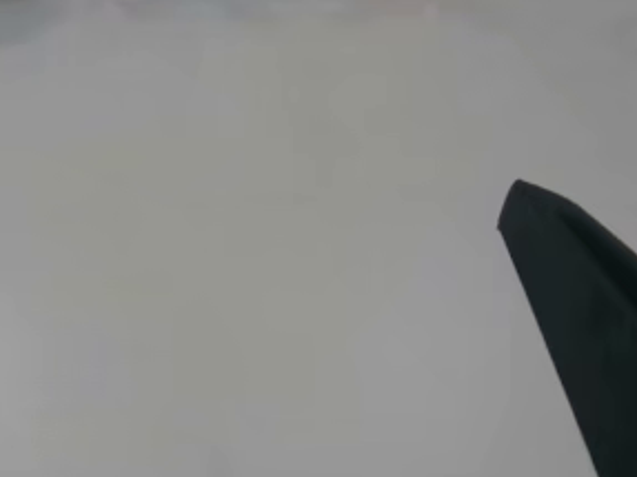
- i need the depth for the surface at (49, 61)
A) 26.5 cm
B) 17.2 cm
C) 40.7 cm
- C
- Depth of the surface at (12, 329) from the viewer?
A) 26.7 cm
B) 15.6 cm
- A
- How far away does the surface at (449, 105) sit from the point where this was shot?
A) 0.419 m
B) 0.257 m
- A
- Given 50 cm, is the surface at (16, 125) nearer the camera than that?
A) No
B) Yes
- B
